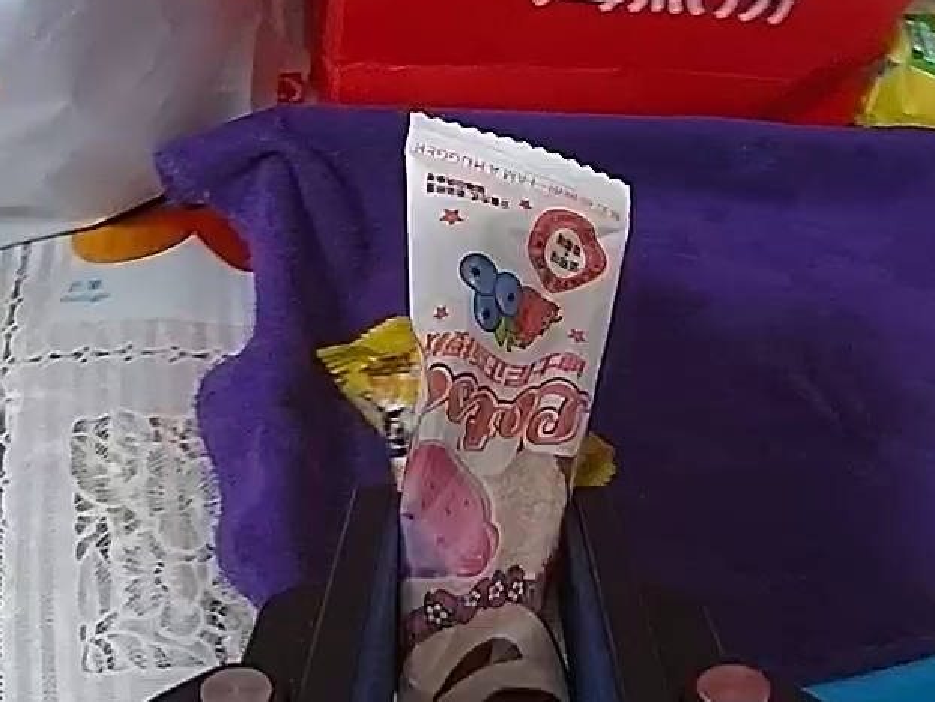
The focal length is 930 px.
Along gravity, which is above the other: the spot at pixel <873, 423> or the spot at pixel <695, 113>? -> The spot at pixel <695, 113>
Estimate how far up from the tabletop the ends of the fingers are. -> 11 cm
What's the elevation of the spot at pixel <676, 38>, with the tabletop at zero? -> 6 cm
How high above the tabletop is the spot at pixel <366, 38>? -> 6 cm
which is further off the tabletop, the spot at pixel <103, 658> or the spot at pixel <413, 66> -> The spot at pixel <413, 66>
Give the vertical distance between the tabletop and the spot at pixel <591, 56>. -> 5 cm
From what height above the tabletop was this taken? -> 24 cm
